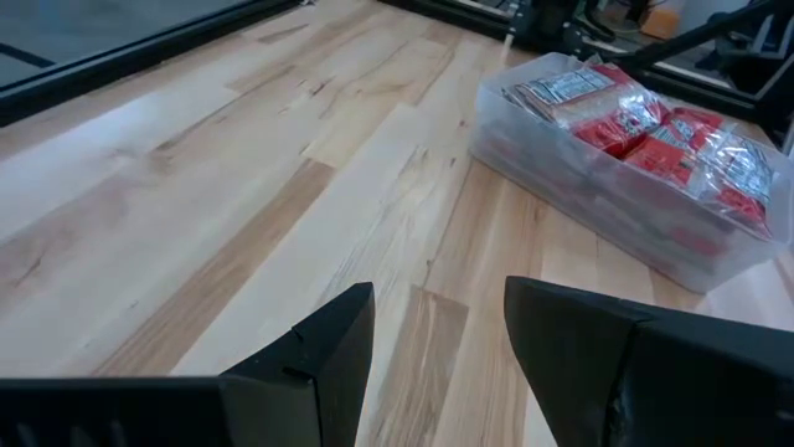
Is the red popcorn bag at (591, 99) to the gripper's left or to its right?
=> Right.
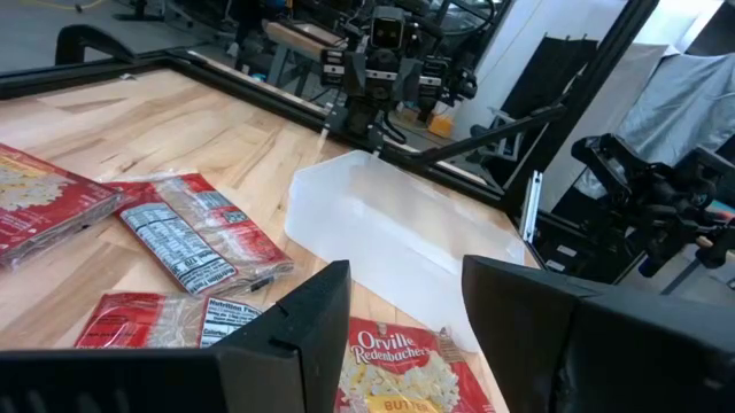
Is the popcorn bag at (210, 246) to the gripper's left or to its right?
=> Left.
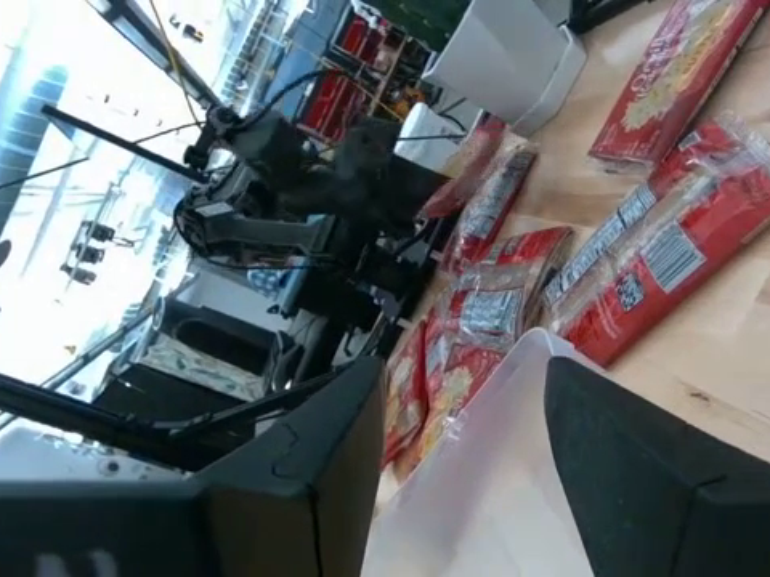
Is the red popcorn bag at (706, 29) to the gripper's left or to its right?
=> Right.
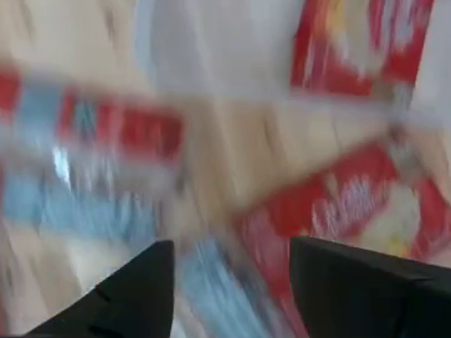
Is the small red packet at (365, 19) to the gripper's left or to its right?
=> Right.
